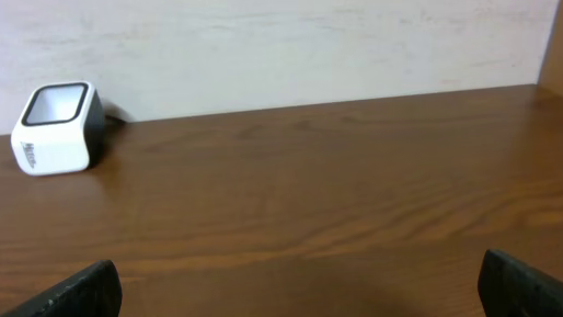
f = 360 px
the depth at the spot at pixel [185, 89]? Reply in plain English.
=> The depth is 23 in.
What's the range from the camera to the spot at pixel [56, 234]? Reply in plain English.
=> It's 14 in away.
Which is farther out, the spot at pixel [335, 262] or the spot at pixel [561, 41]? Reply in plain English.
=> The spot at pixel [561, 41].
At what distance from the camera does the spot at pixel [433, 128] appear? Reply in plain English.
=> 20 in, roughly.
